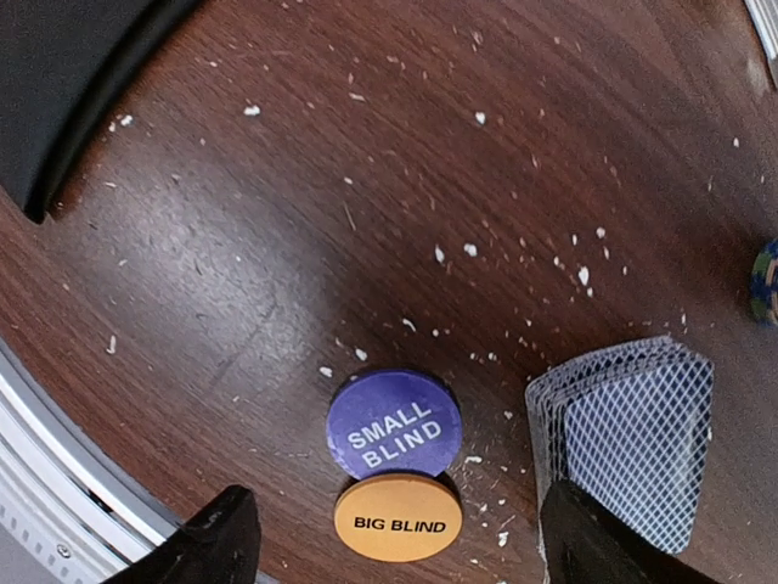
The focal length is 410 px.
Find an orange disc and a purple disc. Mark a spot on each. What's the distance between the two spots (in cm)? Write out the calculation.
Orange disc: pixel (393, 517), depth ≈ 13.9 cm
Purple disc: pixel (393, 420), depth ≈ 13.4 cm
Offset in the image plane ≈ 4.2 cm
Depth offset = 13.9 - 13.4 = 0.5 cm
Straight-line distance = √(offset in the image plane² + depth offset²) = √(4.2² + 0.5²) = 4.2 cm
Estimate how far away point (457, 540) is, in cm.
14.7
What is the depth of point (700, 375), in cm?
10.3
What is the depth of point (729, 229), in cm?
12.4
